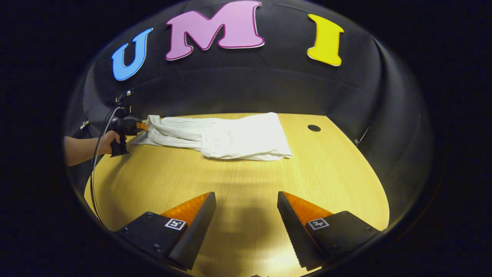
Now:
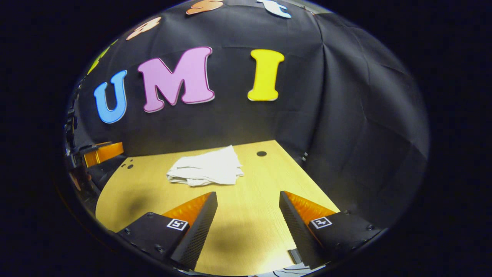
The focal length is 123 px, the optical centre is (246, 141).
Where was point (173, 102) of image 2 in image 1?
[205, 47]
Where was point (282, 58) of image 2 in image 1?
[342, 30]
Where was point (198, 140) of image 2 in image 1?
[232, 100]
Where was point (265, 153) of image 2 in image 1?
[318, 128]
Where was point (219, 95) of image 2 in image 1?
[270, 46]
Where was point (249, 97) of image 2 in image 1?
[308, 54]
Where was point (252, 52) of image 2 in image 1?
[309, 15]
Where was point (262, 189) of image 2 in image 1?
[321, 179]
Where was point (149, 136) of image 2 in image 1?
[169, 92]
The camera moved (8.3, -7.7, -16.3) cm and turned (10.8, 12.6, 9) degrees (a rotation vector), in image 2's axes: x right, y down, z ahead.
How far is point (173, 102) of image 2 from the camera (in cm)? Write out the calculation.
In image 1: (205, 47)
Lens distortion: too large to triangulate
Depth ~ 47.9 cm
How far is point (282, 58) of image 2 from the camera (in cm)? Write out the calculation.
In image 1: (342, 30)
Lens distortion: too large to triangulate
Depth ~ 45.7 cm
